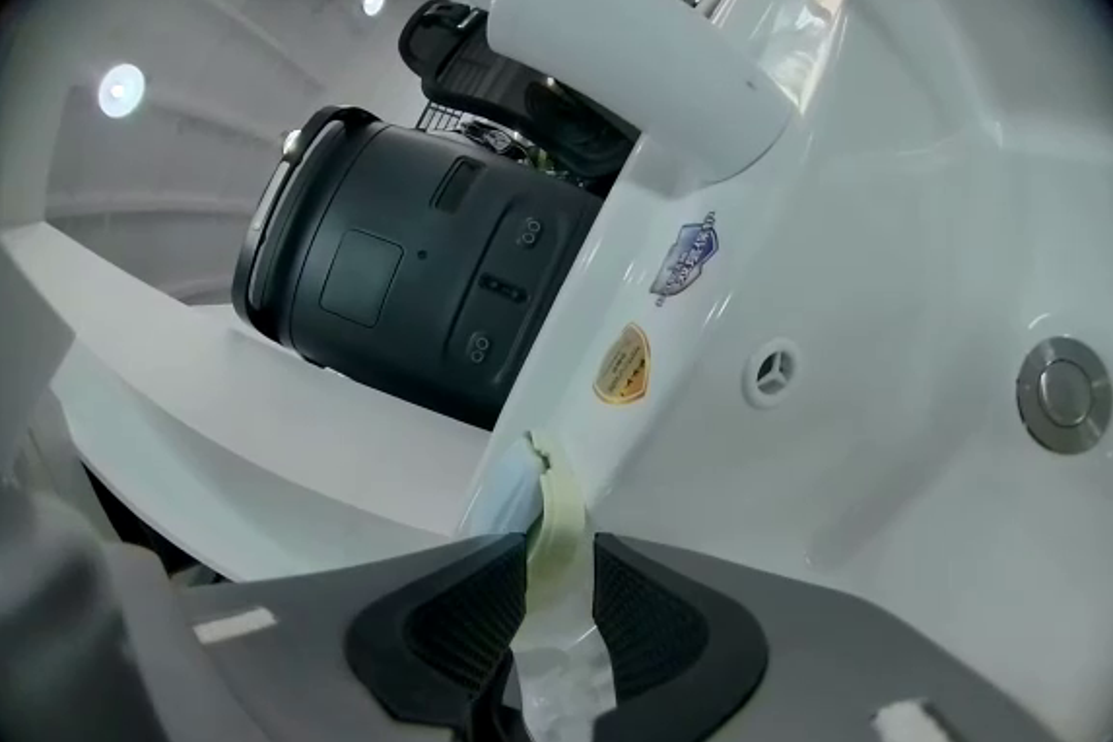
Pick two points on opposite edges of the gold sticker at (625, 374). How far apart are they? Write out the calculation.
True size ≈ 3.5 cm
Endpoints: (610, 405), (646, 334)
Size in the image = √((646 − 610)² + (405 − 334)²) = 80 px
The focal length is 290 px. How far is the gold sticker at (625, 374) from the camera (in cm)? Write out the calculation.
Depth = focal length × true size / size in the image = 290 × 3.5 / 80 = 12.7 cm
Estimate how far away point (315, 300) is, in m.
0.425
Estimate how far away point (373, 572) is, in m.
0.064
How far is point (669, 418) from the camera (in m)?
0.103
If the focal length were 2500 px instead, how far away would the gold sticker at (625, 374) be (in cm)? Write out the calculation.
Depth = focal length × true size / size in the image = 2500 × 3.5 / 80 = 109.4 cm
